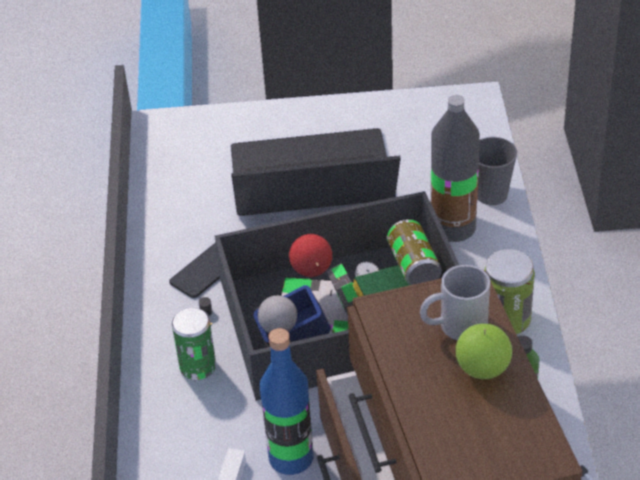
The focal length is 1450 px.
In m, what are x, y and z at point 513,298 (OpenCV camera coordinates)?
(0.335, 0.101, 2.499)

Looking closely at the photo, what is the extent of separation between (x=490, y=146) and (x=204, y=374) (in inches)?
28.81

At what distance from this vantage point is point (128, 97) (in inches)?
119.67

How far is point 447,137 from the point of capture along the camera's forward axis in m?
2.58

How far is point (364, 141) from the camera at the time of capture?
2.95m

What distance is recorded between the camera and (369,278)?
258.9cm

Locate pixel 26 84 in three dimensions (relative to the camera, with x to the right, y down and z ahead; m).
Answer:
(-0.909, -0.481, 4.474)

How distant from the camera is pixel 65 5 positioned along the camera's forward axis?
4.77 meters

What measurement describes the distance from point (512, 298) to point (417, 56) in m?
2.09

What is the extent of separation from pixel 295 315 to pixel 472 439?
0.50 m

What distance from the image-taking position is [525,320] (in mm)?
2555

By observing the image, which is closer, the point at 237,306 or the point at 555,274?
the point at 237,306

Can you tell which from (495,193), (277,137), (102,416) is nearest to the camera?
(102,416)

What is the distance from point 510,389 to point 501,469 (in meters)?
0.15

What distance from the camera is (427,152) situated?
9.636 feet

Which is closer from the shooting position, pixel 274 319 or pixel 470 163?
pixel 274 319

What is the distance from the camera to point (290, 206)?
2.81 meters
